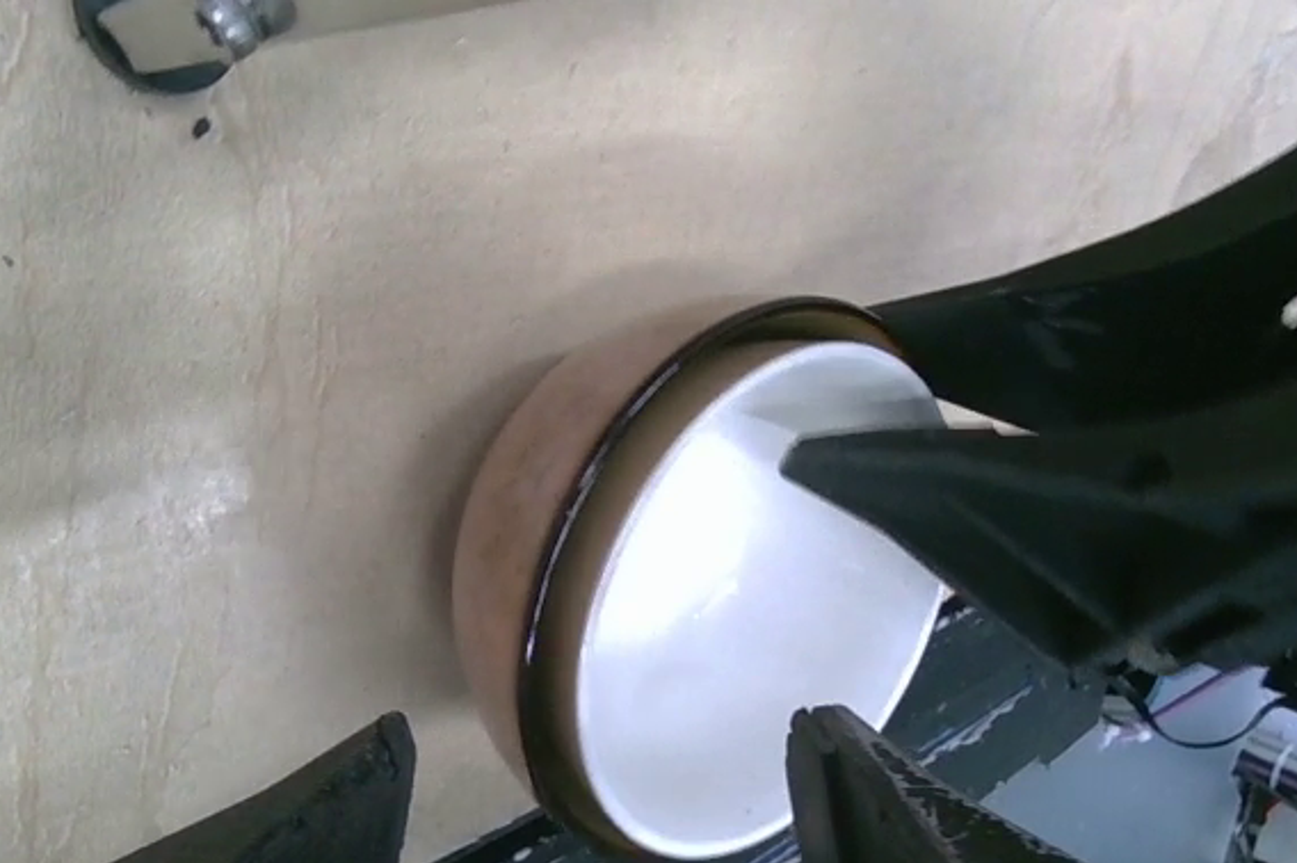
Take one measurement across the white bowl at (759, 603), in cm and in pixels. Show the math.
Physical size ≈ 11.1 cm
Edge pixels: (717, 854), (805, 345)
Size in pixels = √((805 - 717)² + (854 - 345)²) = 517 px
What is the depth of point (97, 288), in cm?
16.7
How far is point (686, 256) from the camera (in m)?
0.254
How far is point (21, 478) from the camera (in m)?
0.169
